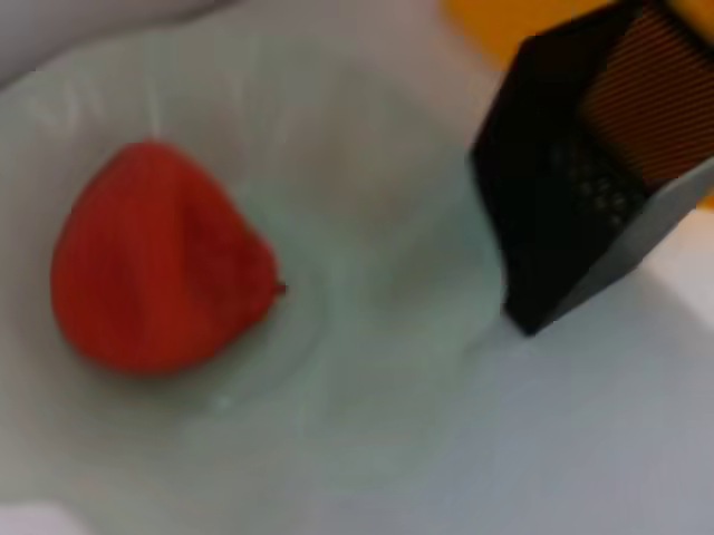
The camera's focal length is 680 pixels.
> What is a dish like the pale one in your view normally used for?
It is normally used for holding or serving food.
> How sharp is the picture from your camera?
Quite blurry and out of focus
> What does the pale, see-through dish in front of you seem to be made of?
Glass or clear plastic
> From the plate at (x=391, y=280), how far is the surface at (x=552, y=417)? (Unit: mm) Reply in plain English.
Just about 88 millimetres.
